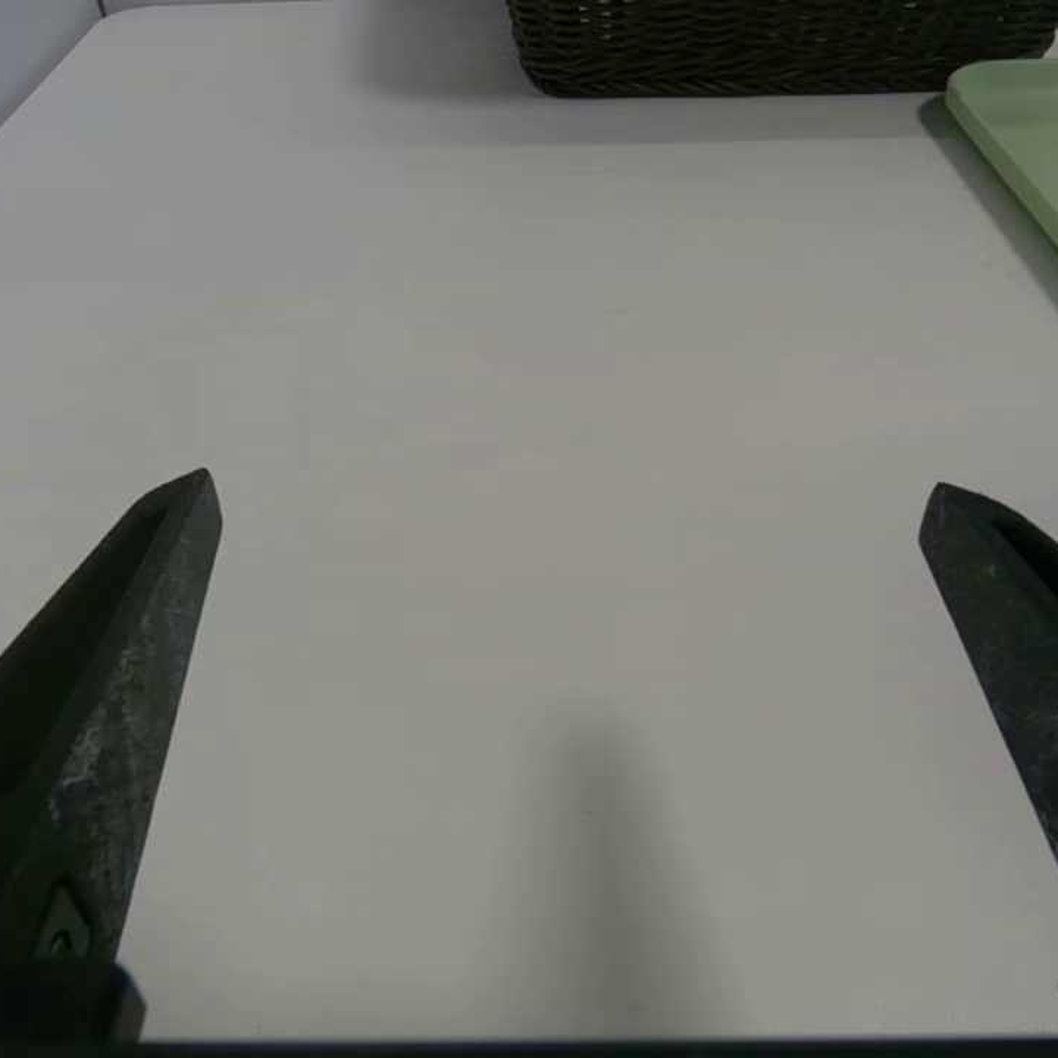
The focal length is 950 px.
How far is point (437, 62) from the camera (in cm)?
47.3
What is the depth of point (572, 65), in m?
0.420
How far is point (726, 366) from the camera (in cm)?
29.3
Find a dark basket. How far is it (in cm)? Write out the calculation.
Location: (598, 46)
Edges: (517, 47), (1046, 47)
Size in pixels = 1046 - 517 = 529 px
Real size ≈ 23.1 cm
Depth = focal length × real size / size in pixels = 950 × 23.1 / 529 = 41.5 cm
